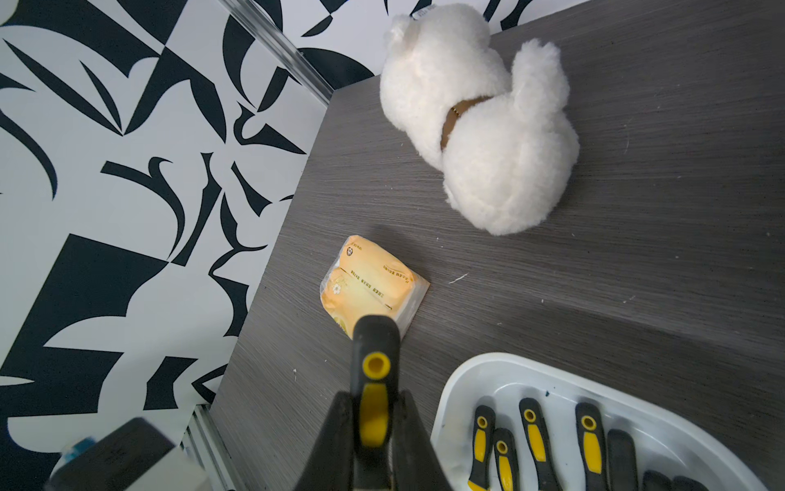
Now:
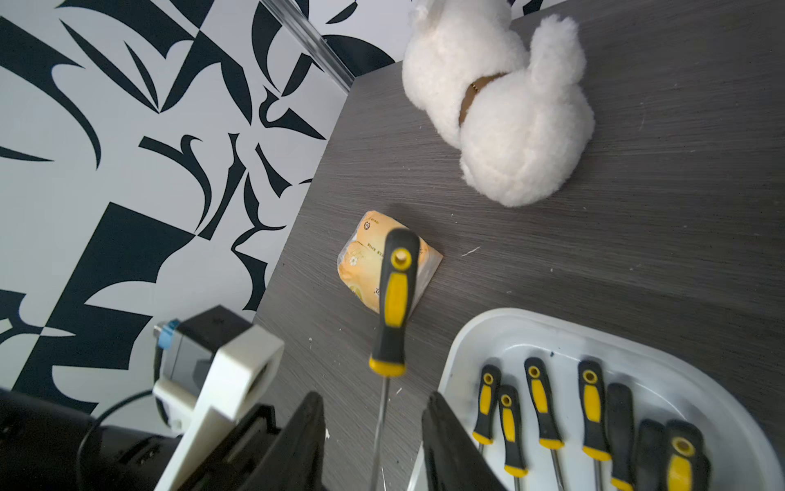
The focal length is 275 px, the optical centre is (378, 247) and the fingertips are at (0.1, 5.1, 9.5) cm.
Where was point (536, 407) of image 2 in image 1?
[533, 454]
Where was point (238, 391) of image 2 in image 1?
out of view
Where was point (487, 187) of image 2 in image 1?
[473, 216]
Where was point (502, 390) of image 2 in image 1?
[497, 434]
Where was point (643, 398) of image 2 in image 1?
[644, 445]
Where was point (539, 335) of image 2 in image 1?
[533, 376]
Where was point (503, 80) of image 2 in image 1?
[484, 106]
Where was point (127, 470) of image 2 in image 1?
out of view
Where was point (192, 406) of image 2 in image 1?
out of view
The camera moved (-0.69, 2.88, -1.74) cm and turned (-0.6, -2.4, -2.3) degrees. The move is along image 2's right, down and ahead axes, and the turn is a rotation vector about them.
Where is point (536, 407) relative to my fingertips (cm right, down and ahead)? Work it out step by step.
Same point in image 1: (533, 454)
Lens distortion: small
Without the rotation = (533, 454) rotated by (0.6, 2.4, 2.3) degrees = (539, 461)
Parallax in y = 461 - 407 = 54 px
Pixels from centre = 461 - 247 = 214 px
Depth = (focal length × move down - pixels from centre × move ahead) / parallax = (275 × 2.88 - 214 × (-1.74)) / 54 = (792 - (-372.36)) / 54 = 1164.36 / 54 = 21.6 cm
Right of the camera ≈ 12.5 cm
Down from the camera ≈ 11.8 cm
From the fingertips = (right, down, depth) - fingertips = (12.5, 11.8, 21.6) - (0.1, 5.1, 9.5) = (12.4, 6.7, 12.1) cm
Would the fingertips close on that exact spot? no
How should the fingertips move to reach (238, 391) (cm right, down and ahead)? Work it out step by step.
Same point in image 1: out of view, so can't triangulate
Estimated depth ≈ 12.5 cm
Right of the camera ≈ -6.3 cm
Down from the camera ≈ 6.1 cm
From the fingertips = (right, down, depth) - fingertips = (-6.3, 6.1, 12.5) - (0.1, 5.1, 9.5) = (-6.4, 1.0, 3.0) cm
Would the fingertips close on that exact spot? no
